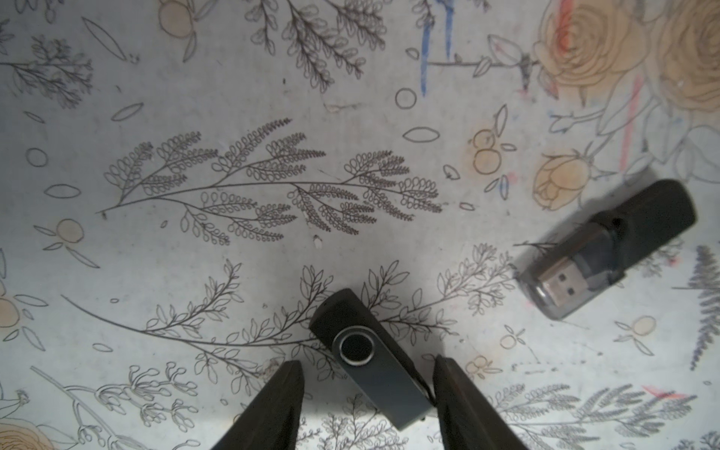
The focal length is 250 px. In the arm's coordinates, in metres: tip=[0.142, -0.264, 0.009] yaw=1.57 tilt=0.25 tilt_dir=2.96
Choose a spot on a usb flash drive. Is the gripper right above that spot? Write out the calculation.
Usb flash drive: pixel (374, 365)
Where the gripper would land: (362, 367)
Gap right in the image ≈ 0.004 m
Gap up in the image ≈ 0.008 m
Image right, in the arm's axes = (cos(yaw), sin(yaw)) = (cos(1.57), sin(1.57)) = (0.001, 1.000)
Image up, in the arm's axes = (-sin(yaw), cos(yaw)) = (-1.000, 0.001)
Move = gap right · image right + gap up · image up = 0.004 · (0.001, 1.000) + 0.008 · (-1.000, 0.001) = (-0.008, 0.004) m
New position = tip + move = (0.142, -0.264) + (-0.008, 0.004) = (0.134, -0.260) m
Length of the move = √((-0.008)² + 0.004²) = 0.009 m
Lined up (within 0.02 m)? 0.009 < 0.02, so yes
